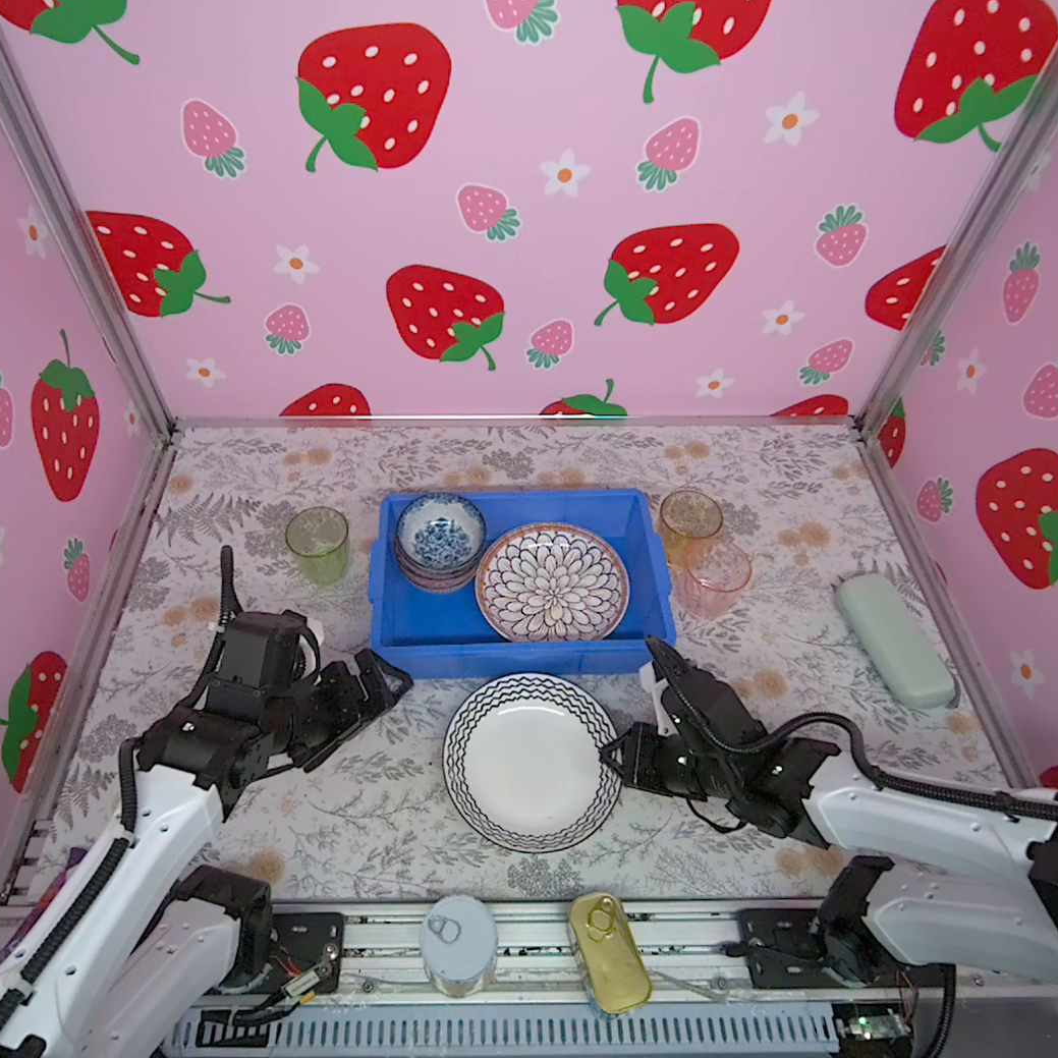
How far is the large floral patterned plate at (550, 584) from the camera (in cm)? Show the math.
Edge pixels: (472, 584), (629, 584)
Real span ≈ 21.1 cm
Span in the image = 629 − 472 = 157 px
Focal length ≈ 740 px
Depth = focal length × real span / span in the image = 740 × 21.1 / 157 = 99.5 cm
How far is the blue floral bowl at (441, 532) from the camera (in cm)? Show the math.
Edge pixels: (398, 532), (484, 532)
Real span ≈ 11.4 cm
Span in the image = 484 − 398 = 86 px
Depth = focal length × real span / span in the image = 740 × 11.4 / 86 = 98.1 cm
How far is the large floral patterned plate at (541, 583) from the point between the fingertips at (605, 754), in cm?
24.6
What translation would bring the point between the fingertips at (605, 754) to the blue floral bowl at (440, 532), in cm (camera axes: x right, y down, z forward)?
-20.0, -25.3, 13.6
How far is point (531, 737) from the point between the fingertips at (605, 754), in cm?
8.9
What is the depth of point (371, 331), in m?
1.148
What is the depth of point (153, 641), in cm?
98.7
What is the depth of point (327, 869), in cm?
81.2
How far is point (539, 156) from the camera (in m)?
0.938
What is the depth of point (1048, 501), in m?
0.886
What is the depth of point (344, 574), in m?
1.044
